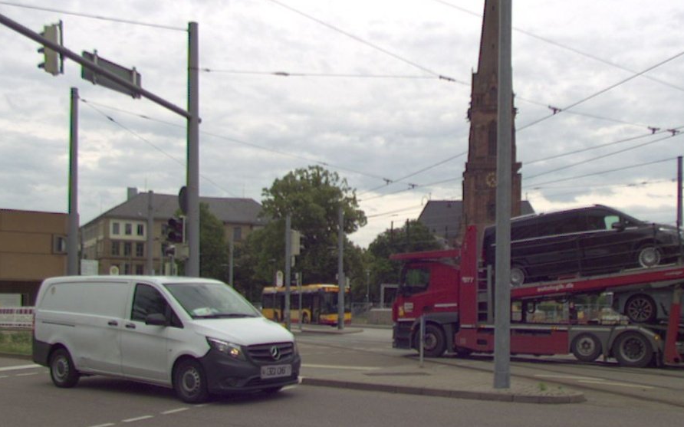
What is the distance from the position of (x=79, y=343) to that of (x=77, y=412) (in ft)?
7.50

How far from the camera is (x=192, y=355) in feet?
36.4

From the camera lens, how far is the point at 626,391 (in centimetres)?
1243

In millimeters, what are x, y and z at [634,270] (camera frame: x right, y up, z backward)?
(7101, -1353, -18317)

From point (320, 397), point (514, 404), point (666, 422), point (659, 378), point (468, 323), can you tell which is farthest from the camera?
point (468, 323)

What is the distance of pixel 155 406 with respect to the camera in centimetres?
1073

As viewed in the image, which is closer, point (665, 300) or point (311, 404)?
point (311, 404)

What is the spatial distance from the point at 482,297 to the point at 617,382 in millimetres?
6251

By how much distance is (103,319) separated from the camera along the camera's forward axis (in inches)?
485

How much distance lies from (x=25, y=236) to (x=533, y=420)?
165ft

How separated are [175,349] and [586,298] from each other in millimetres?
11366

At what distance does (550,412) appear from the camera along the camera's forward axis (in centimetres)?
1006

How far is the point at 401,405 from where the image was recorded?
10775 millimetres

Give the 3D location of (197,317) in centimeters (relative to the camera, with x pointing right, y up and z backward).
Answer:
(-226, -160, -1196)

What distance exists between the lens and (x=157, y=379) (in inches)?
444

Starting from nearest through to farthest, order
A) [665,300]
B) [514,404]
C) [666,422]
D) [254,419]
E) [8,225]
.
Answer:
[666,422] → [254,419] → [514,404] → [665,300] → [8,225]

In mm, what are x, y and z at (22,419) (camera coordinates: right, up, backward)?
(-4054, -2554, -9636)

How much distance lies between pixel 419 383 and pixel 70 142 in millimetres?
13613

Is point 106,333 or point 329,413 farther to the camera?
point 106,333

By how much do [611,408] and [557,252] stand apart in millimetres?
9347

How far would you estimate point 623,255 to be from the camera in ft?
59.8

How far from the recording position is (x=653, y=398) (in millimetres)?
11398

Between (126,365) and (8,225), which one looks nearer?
(126,365)
